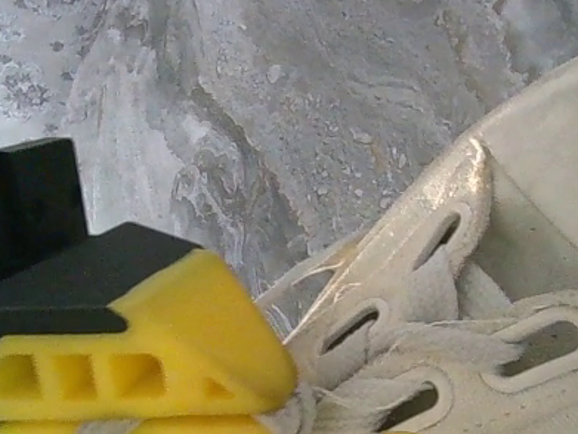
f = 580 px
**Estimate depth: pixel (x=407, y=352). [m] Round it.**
about 0.13 meters

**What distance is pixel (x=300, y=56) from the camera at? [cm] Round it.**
about 29 centimeters

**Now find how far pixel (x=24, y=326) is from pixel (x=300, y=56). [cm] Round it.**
about 21 centimeters

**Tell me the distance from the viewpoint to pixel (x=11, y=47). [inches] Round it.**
about 24 inches

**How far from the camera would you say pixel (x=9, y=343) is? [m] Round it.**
about 0.11 meters

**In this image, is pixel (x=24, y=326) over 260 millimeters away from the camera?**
nope

